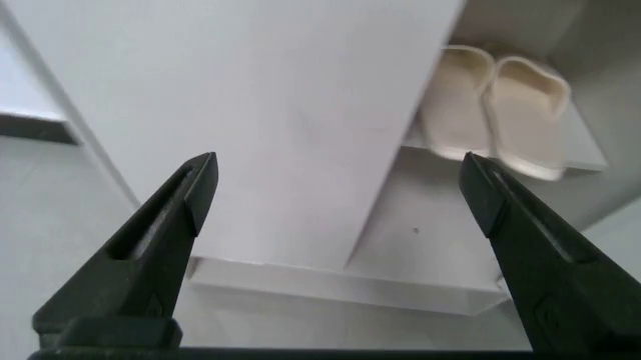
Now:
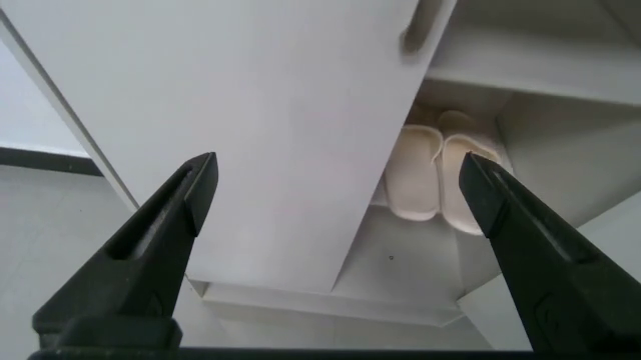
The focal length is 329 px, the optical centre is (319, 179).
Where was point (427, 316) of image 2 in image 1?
[455, 303]
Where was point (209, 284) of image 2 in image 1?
[200, 261]
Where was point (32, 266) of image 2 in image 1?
out of view
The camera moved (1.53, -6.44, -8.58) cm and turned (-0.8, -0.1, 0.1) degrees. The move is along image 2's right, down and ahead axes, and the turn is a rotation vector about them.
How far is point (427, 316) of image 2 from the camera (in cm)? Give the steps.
Same point in image 1: (455, 303)
Lens distortion: small
Without the rotation = (455, 303) rotated by (0.8, 0.1, -0.1) degrees = (455, 298)
Parallax in x = 455 - 427 = 28 px
Pixels from centre = 455 - 319 = 136 px
Depth = (focal length * move right - pixels from centre * move ahead) / parallax = (329 * 1.53 - 136 * (-8.58)) / 28 = (503.37 - (-1166.88)) / 28 = 1670.25 / 28 = 59.7 cm
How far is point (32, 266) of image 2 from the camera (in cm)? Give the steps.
Same point in image 1: out of view, so can't triangulate
Depth by eye ≈ 61.8 cm
